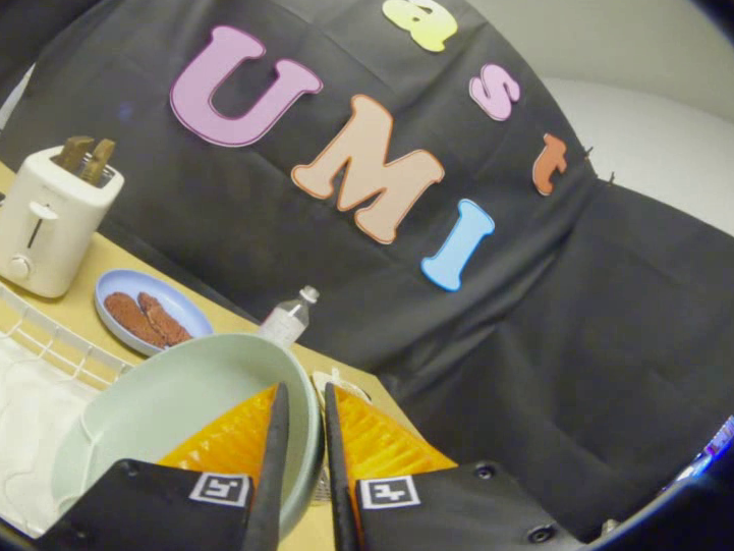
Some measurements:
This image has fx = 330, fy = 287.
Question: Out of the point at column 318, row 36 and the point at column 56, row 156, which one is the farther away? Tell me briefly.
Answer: I'd go with the point at column 318, row 36.

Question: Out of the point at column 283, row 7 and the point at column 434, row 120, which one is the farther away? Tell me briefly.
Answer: I'd go with the point at column 434, row 120.

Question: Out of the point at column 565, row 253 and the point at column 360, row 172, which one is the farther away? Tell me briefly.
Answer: I'd go with the point at column 565, row 253.

